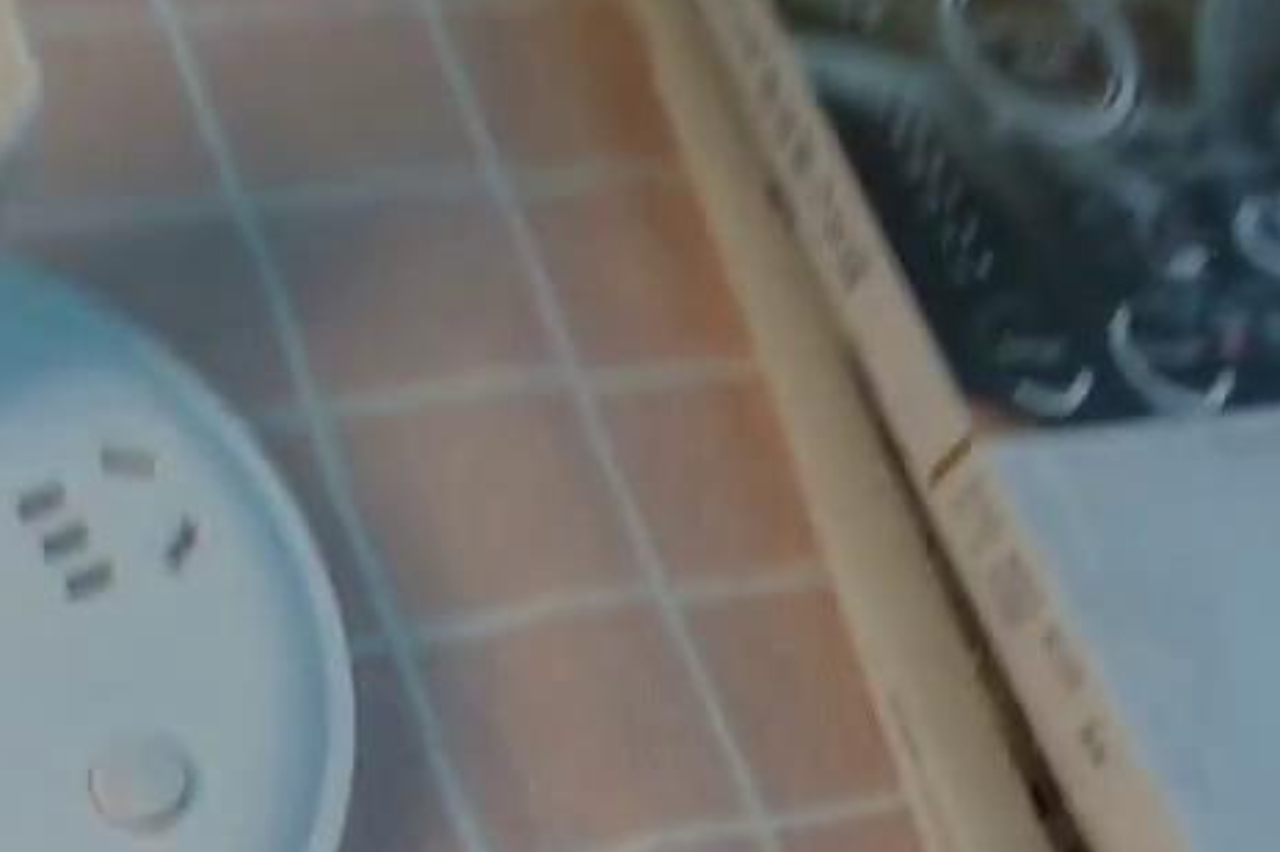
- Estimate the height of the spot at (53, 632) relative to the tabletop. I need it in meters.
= 0.030
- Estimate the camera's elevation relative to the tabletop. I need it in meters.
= 0.314
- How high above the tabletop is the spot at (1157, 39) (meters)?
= 0.061
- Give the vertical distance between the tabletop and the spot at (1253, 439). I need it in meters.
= 0.069
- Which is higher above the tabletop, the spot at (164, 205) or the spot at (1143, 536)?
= spot at (1143, 536)
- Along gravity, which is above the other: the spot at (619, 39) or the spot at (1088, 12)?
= spot at (1088, 12)
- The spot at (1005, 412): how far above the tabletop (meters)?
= 0.069
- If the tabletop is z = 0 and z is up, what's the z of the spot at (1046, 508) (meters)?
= 0.070
